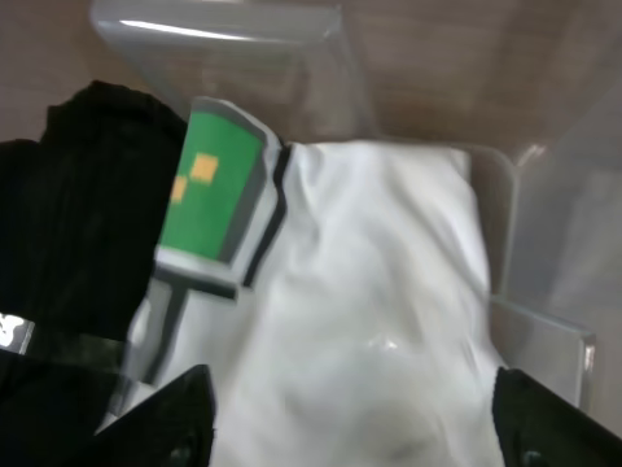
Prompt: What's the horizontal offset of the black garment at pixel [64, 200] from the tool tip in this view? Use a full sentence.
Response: The sideways correction needed to align the end effector with the black garment at pixel [64, 200] is 12.2 cm left.

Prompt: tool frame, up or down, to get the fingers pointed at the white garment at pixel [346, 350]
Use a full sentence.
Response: To aim directly at the white garment at pixel [346, 350], the end effector must shift, in its own frame, down.

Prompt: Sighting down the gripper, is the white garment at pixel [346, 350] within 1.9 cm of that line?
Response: No.

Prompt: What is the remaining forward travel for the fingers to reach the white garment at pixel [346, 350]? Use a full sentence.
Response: Measured along the approach axis, the fingertips are short of the white garment at pixel [346, 350] by 5.2 cm.

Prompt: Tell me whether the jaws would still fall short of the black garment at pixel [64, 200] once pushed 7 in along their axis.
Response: No.

